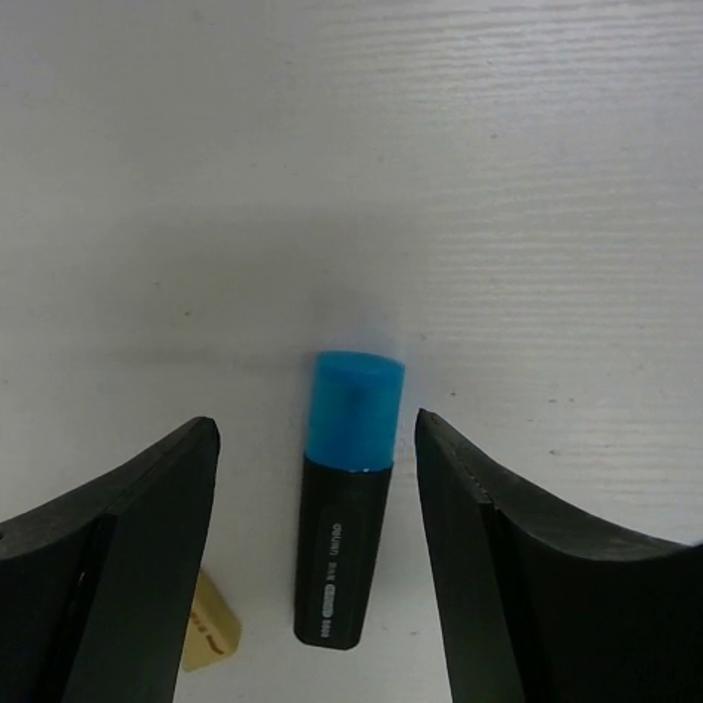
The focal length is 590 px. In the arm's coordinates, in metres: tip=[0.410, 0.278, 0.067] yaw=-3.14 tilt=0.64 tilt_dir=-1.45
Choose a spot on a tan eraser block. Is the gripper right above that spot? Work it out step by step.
Tan eraser block: pixel (212, 632)
Going straight down, the gripper lands at: (324, 402)
Gap right in the image ≈ -0.040 m
Gap up in the image ≈ -0.087 m
Image right, in the arm's axes = (cos(yaw), sin(yaw)) = (cos(-3.14), sin(-3.14)) = (-1.000, -0.002)
Image up, in the arm's axes = (-sin(yaw), cos(yaw)) = (0.002, -1.000)
Move = gap right × image right + gap up × image up = -0.040 × (-1.000, -0.002) + (-0.087) × (0.002, -1.000) = (0.040, 0.087) m
Target = tip + move = (0.410, 0.278) + (0.040, 0.087) = (0.450, 0.365) m
Distance to move = √(0.040² + 0.087²) = 0.096 m
Lined up (within 0.02 m)? 0.096 ≥ 0.02, so no
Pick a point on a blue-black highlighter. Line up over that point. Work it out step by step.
Blue-black highlighter: pixel (358, 384)
Going straight down, the gripper lands at: (324, 402)
Gap right in the image ≈ 0.010 m
Gap up in the image ≈ 0.006 m
Image right, in the arm's axes = (cos(yaw), sin(yaw)) = (cos(-3.14), sin(-3.14)) = (-1.000, -0.002)
Image up, in the arm's axes = (-sin(yaw), cos(yaw)) = (0.002, -1.000)
Move = gap right × image right + gap up × image up = 0.010 × (-1.000, -0.002) + 0.006 × (0.002, -1.000) = (-0.010, -0.006) m
Target = tip + move = (0.410, 0.278) + (-0.010, -0.006) = (0.400, 0.272) m
Distance to move = √((-0.010)² + (-0.006)²) = 0.012 m
Lined up before moving (within 0.02 m)? 0.012 < 0.02, so yes
